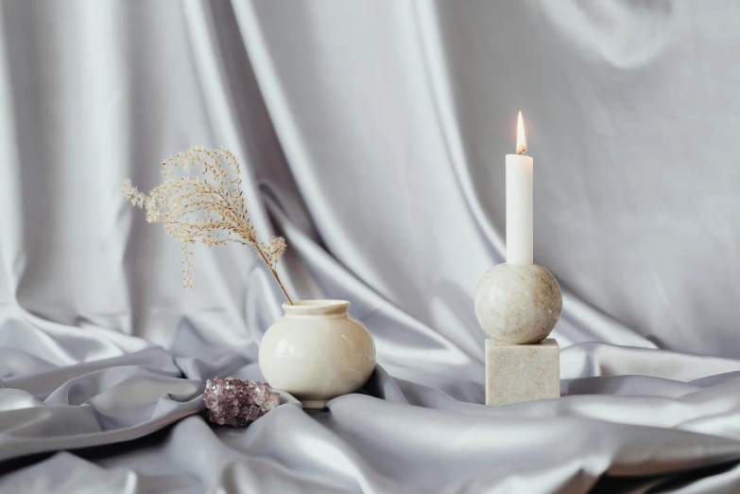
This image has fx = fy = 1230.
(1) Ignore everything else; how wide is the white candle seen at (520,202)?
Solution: 2.0 centimeters
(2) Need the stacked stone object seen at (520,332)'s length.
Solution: 10.8 centimeters
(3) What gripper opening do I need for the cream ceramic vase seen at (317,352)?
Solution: 9.3 centimeters
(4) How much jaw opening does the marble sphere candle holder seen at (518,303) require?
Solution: 6.8 centimeters
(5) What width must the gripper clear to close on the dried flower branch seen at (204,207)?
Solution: 11.7 centimeters
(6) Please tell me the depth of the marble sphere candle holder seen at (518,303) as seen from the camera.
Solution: 96.6 centimeters
